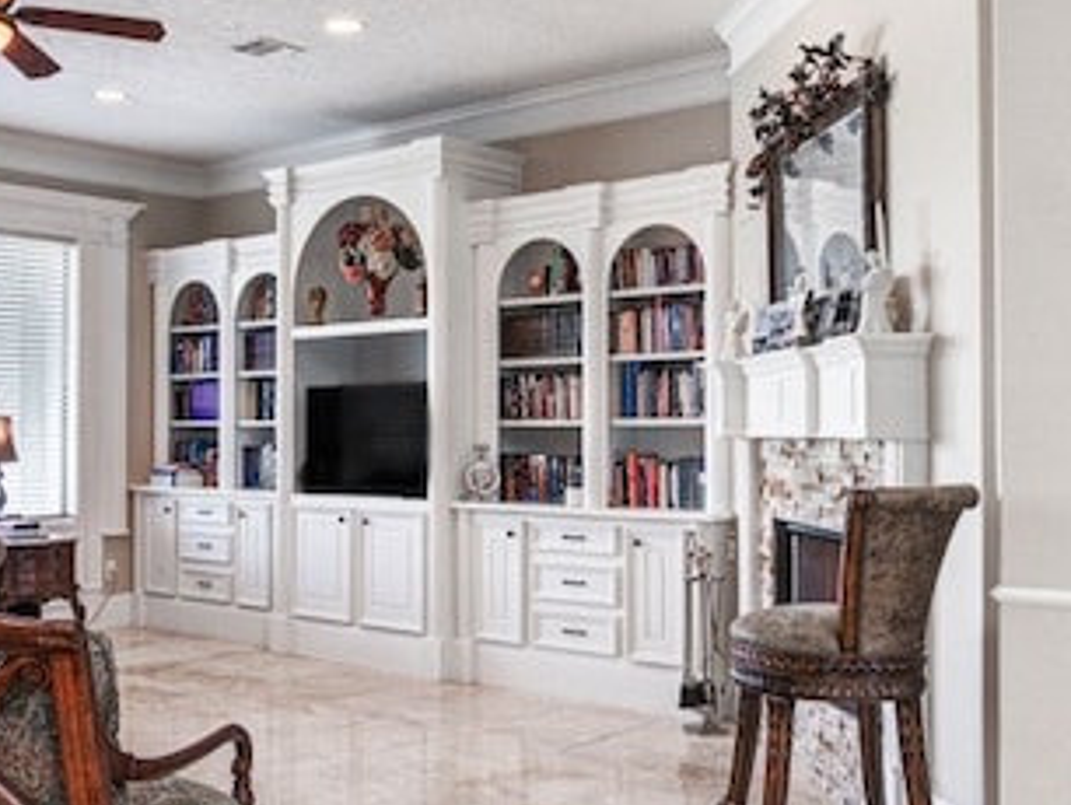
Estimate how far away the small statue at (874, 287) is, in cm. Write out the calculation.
Edge pixels: (880, 250), (875, 334)
Physical size ≈ 23.7 cm
Apparent size = √((880 − 875)² + (334 − 250)²) = 84 px
Focal length ≈ 1340 px
Distance from the camera = focal length × physical size / apparent size = 1340 × 23.7 / 84 = 378.1 cm
